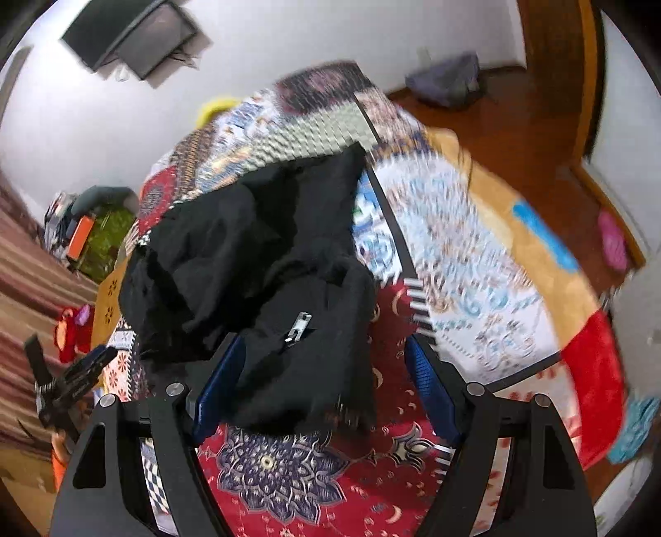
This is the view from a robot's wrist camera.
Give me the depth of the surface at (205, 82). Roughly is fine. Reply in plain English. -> The z-distance from the camera to the surface at (205, 82) is 99 cm.
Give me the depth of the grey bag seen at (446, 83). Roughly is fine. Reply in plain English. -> The z-distance from the camera to the grey bag seen at (446, 83) is 91 cm.
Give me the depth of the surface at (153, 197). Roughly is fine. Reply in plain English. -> The z-distance from the camera to the surface at (153, 197) is 61 cm.
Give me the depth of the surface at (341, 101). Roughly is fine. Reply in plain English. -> The z-distance from the camera to the surface at (341, 101) is 52 cm.
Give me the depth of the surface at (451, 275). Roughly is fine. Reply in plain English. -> The z-distance from the camera to the surface at (451, 275) is 18 cm.
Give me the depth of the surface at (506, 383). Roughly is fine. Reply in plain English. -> The z-distance from the camera to the surface at (506, 383) is 12 cm.
